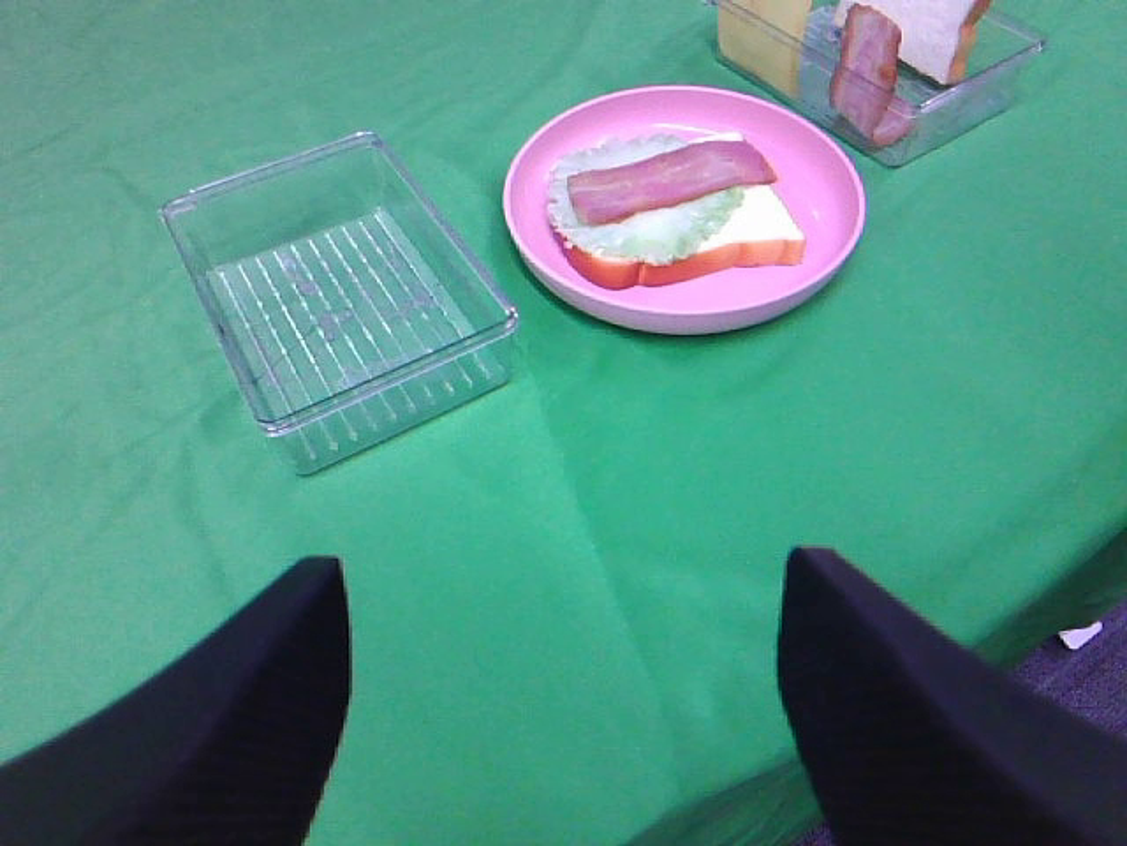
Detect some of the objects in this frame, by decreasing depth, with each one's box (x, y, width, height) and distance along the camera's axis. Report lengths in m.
- clear plastic basket: [713, 0, 333, 166], 0.596 m
- bacon slice: [829, 4, 73, 141], 0.553 m
- pink plate: [504, 86, 361, 249], 0.537 m
- bacon slice: [567, 139, 210, 87], 0.522 m
- clear plastic basket: [162, 132, 356, 342], 0.501 m
- white bread slice: [564, 185, 243, 104], 0.501 m

